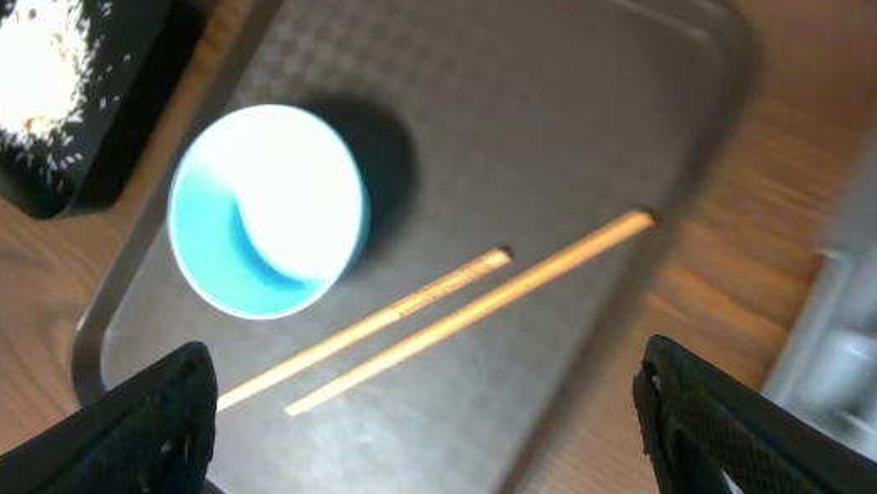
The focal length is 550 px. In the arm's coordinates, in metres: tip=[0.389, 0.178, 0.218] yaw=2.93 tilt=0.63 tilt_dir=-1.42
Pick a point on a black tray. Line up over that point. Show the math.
Black tray: pixel (449, 29)
Where the gripper would land: (517, 311)
Offset right in the picture ~ -0.037 m
Offset up in the picture ~ 0.171 m
Picture right, in the arm's axes = (cos(yaw), sin(yaw)) = (cos(2.93), sin(2.93)) = (-0.978, 0.210)
Picture up, in the arm's axes = (-sin(yaw), cos(yaw)) = (-0.210, -0.978)
Move = offset right * picture right + offset up * picture up = -0.037 * (-0.978, 0.210) + 0.171 * (-0.210, -0.978) = (0.000, -0.175) m
Target = tip + move = (0.389, 0.178) + (0.000, -0.175) = (0.389, 0.003) m
Distance to move = sqrt(0.000**2 + (-0.175)**2) = 0.175 m
Lined up before moving (within 0.02 m)? 0.175 >= 0.02, so no
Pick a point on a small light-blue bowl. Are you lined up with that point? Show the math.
Small light-blue bowl: pixel (266, 200)
Where the gripper would land: (517, 311)
Offset right in the picture ~ -0.159 m
Offset up in the picture ~ 0.067 m
Picture right, in the arm's axes = (cos(yaw), sin(yaw)) = (cos(2.93), sin(2.93)) = (-0.978, 0.210)
Picture up, in the arm's axes = (-sin(yaw), cos(yaw)) = (-0.210, -0.978)
Move = offset right * picture right + offset up * picture up = -0.159 * (-0.978, 0.210) + 0.067 * (-0.210, -0.978) = (0.141, -0.099) m
Target = tip + move = (0.389, 0.178) + (0.141, -0.099) = (0.530, 0.079) m
Distance to move = sqrt(0.141**2 + (-0.099)**2) = 0.172 m
Lined up (within 0.02 m)? 0.172 >= 0.02, so no
